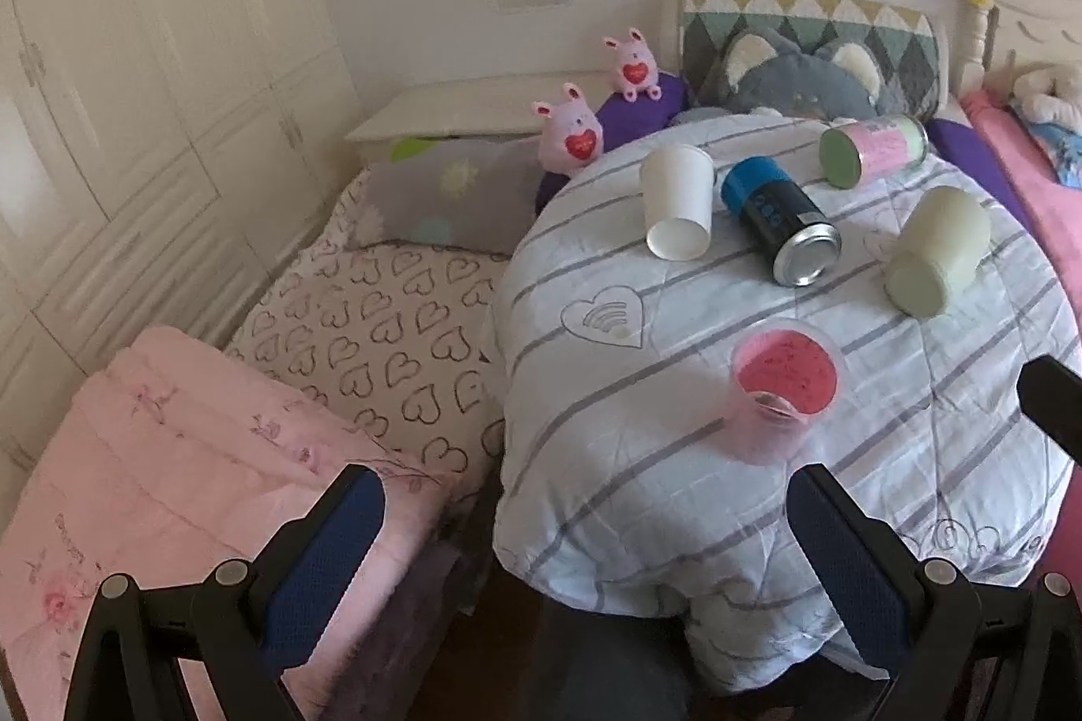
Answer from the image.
Let's figure out how wide the white paper cup near (678, 174) is. In cm, please. Roughly is fine.
Answer:
6 centimetres
i need the depth for the blue can
In cm, please. Roughly is fine.
Answer:
33 centimetres
